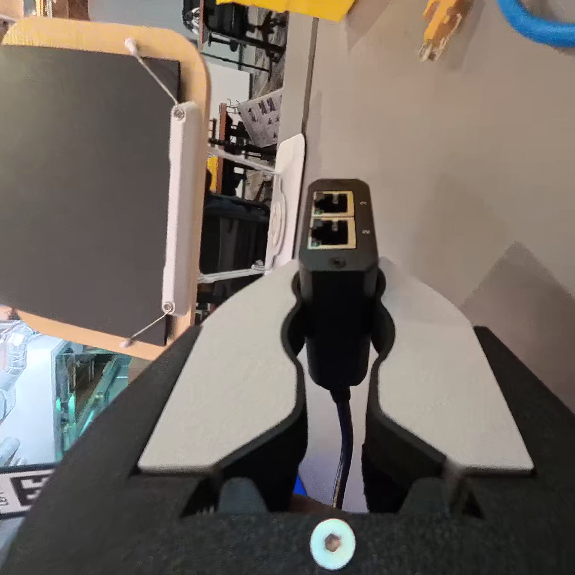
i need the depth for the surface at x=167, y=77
I'd estimate 37 cm.
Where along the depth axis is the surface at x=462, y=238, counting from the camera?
Maybe 15 cm.
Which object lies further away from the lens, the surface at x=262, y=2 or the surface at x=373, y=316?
The surface at x=262, y=2 is more distant.
